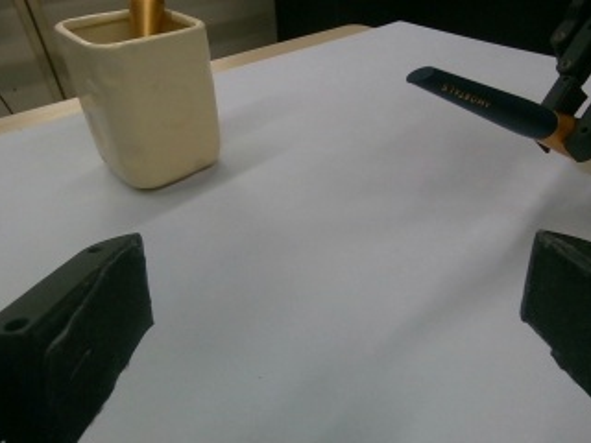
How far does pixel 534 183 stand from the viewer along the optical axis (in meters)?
0.316

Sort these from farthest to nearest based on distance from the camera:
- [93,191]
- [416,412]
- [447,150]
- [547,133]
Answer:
[447,150]
[93,191]
[547,133]
[416,412]

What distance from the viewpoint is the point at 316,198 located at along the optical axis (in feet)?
0.987

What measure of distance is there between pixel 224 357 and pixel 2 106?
1.432m

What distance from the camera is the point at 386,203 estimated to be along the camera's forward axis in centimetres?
29.5

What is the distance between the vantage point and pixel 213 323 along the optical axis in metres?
0.214

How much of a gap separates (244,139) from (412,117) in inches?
6.78

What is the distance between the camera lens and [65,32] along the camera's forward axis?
10.06 inches

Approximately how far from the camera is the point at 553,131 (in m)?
0.206

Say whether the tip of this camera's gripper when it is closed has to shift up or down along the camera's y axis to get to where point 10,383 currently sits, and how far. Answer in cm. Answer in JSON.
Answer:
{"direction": "down", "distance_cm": 1.6}

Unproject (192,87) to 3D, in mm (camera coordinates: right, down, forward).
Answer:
(-72, -94, 280)

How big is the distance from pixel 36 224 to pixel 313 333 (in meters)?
0.210

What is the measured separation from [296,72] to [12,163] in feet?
1.062

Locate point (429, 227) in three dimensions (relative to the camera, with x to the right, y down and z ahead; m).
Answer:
(0.092, 0.004, 0.275)

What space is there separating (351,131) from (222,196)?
0.491 feet

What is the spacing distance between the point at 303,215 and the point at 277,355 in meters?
0.112

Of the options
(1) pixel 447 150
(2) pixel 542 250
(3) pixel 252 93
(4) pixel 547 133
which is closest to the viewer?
(2) pixel 542 250

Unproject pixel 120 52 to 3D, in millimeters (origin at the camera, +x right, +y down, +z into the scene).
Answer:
(-104, -100, 237)

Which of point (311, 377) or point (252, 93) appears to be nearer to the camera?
point (311, 377)

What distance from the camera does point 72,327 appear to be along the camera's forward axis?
65mm

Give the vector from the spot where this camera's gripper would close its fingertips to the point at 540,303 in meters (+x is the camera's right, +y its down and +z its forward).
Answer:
(0.043, 0.010, -0.028)

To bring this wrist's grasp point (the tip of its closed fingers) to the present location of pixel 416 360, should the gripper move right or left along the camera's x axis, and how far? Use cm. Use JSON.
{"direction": "right", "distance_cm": 5.0}

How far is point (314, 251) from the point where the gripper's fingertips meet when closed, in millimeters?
144

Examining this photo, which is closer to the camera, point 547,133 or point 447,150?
point 547,133

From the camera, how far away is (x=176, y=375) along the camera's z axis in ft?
0.628

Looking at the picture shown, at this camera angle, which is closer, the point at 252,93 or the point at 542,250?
the point at 542,250

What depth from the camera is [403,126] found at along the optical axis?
1.278 ft
